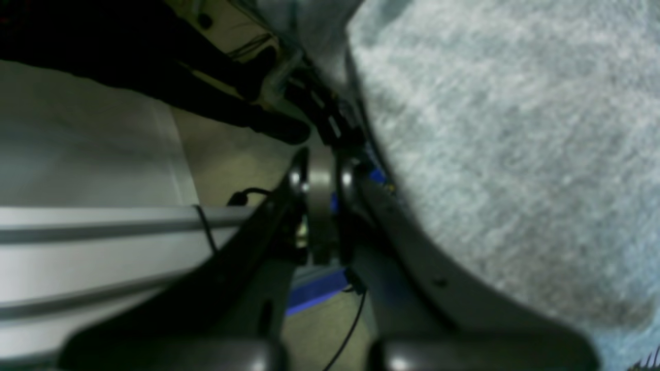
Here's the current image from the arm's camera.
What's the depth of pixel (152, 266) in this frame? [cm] 13.0
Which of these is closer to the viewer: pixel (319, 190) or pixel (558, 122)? pixel (319, 190)
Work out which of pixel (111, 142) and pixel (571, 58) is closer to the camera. pixel (571, 58)
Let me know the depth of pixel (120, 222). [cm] 12.9
